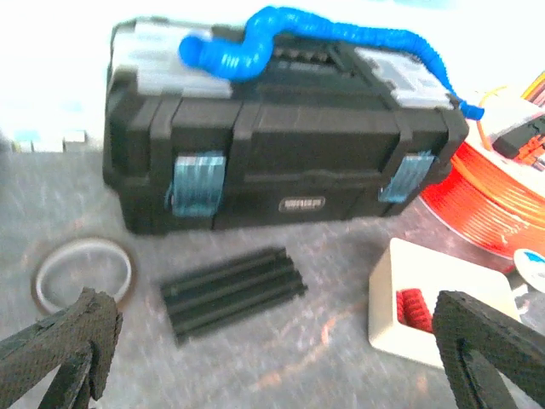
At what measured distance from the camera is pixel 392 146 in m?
0.370

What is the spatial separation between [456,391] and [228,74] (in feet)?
0.879

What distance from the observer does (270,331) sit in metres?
0.357

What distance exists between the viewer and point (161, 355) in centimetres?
31.4

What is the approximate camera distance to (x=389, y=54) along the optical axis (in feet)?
1.494

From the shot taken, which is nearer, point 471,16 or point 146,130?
point 146,130

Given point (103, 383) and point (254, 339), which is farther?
point (254, 339)

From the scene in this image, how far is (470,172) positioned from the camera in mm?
487

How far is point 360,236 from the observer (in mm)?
479

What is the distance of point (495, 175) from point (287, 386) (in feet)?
1.262

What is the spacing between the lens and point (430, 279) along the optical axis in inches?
16.67

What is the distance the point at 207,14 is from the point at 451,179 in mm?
410

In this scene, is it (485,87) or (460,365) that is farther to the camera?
(485,87)

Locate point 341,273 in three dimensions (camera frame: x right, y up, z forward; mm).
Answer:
(68, -74, 430)

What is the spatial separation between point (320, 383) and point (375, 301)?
0.107 meters

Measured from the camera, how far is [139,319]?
328 mm

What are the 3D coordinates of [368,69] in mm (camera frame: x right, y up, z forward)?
(96, 176, 404)
